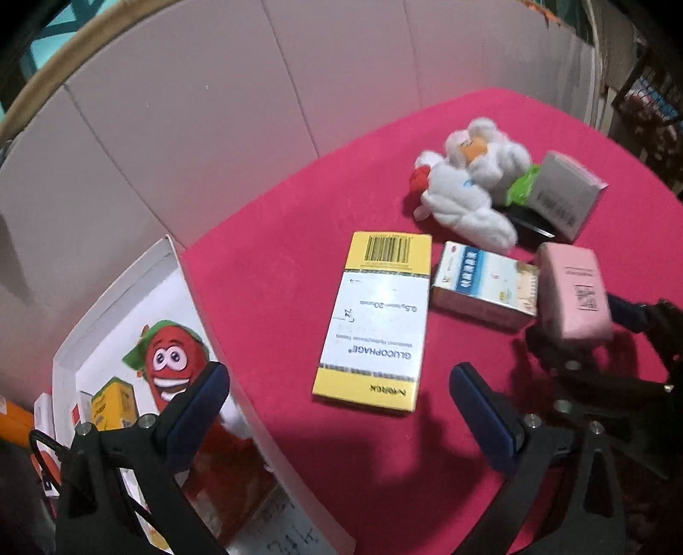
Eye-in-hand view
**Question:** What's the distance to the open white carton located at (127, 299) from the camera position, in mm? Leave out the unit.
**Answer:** 224

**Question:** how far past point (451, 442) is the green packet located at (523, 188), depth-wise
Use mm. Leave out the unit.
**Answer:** 40

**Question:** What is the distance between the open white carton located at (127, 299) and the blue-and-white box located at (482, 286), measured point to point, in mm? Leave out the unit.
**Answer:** 334

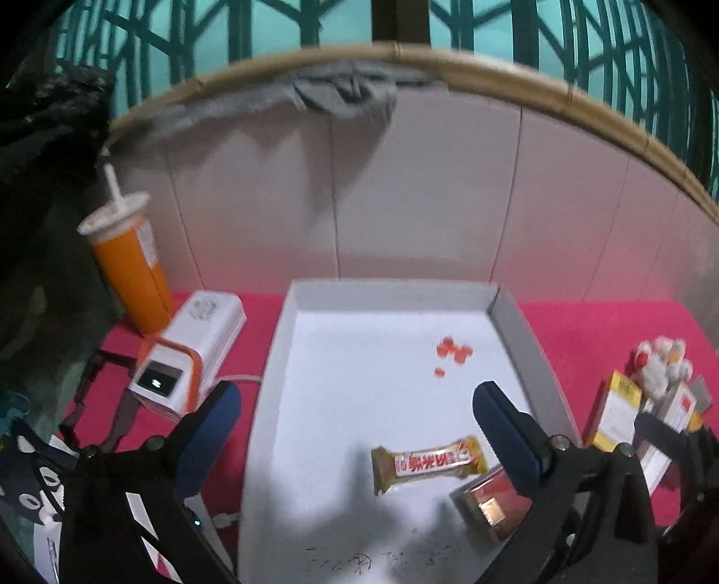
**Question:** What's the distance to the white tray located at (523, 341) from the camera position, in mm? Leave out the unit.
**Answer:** 256

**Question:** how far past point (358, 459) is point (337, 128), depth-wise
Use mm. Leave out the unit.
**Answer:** 35

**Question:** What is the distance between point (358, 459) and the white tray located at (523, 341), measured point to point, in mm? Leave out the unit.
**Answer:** 206

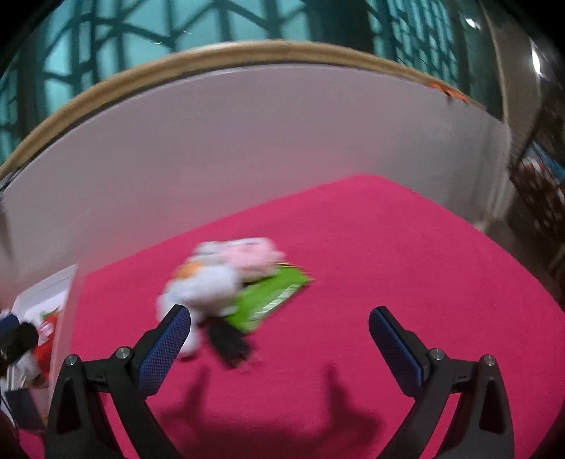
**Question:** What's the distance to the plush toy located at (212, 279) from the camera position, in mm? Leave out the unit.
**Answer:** 172

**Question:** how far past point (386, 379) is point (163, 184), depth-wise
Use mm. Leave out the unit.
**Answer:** 158

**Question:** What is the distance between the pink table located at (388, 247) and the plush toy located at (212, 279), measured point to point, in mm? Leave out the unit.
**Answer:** 223

